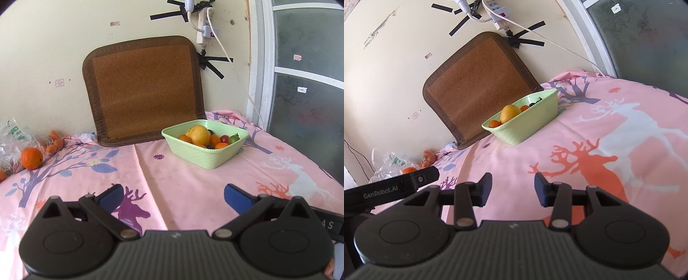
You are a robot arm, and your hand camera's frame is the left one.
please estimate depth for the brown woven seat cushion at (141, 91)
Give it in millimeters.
Estimated at 491 millimeters.

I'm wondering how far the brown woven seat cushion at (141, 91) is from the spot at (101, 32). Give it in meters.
Just about 0.251 meters.

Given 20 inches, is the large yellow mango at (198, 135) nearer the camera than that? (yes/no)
Yes

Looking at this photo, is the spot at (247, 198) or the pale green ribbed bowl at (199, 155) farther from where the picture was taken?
The pale green ribbed bowl at (199, 155) is deeper.

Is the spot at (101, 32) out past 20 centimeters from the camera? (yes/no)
Yes

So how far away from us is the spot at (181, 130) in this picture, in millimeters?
Approximately 436 millimeters.

